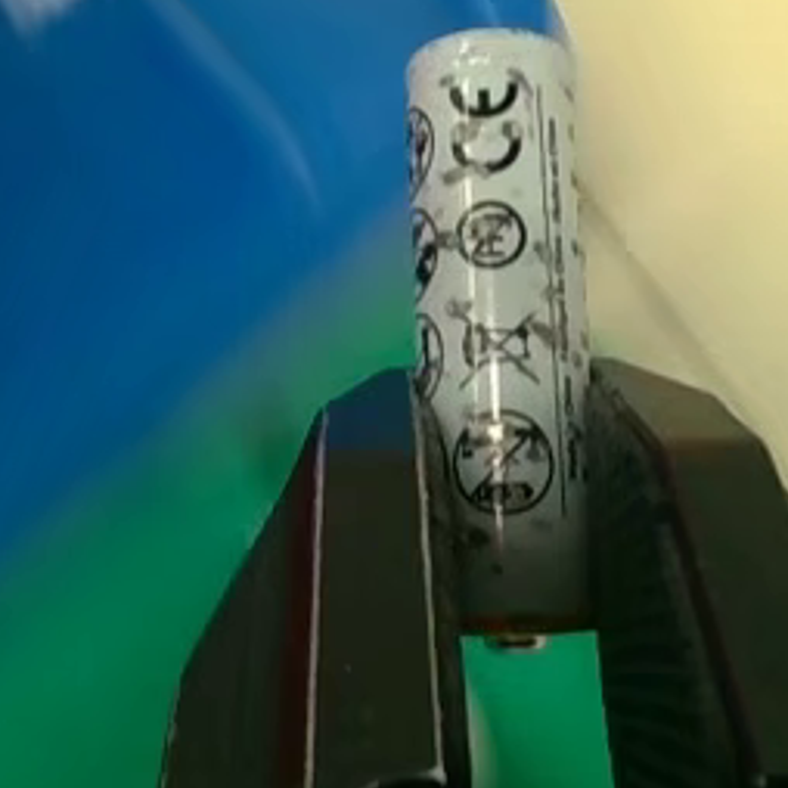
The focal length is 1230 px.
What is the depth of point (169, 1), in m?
0.193
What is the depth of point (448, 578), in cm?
7.0
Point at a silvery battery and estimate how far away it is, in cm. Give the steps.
Position in the image: (497, 290)
Edge pixels: (491, 28), (511, 642)
Apparent size = √((511 − 491)² + (642 − 28)²) = 614 px
Real size ≈ 4.8 cm
Depth = focal length × real size / apparent size = 1230 × 4.8 / 614 = 9.6 cm
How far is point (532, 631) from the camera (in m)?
0.087
